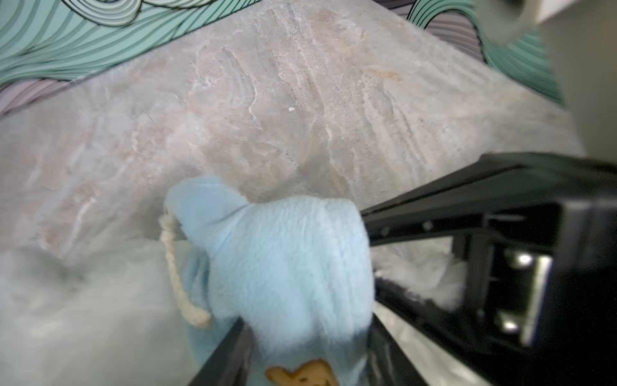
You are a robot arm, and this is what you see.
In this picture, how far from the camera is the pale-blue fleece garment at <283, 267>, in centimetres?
About 8.0 centimetres.
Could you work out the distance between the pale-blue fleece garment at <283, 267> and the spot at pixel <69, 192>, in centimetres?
About 32.6 centimetres.
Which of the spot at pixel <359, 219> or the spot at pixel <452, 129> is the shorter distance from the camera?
The spot at pixel <359, 219>.
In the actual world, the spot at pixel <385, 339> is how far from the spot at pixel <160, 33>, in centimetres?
About 54.5 centimetres.
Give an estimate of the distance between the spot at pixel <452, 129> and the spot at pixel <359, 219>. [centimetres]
About 31.3 centimetres.
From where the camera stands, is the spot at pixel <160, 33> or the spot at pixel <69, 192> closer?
The spot at pixel <69, 192>.
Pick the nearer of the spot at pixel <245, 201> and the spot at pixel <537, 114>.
The spot at pixel <245, 201>.
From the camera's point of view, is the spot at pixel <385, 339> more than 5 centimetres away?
Yes.
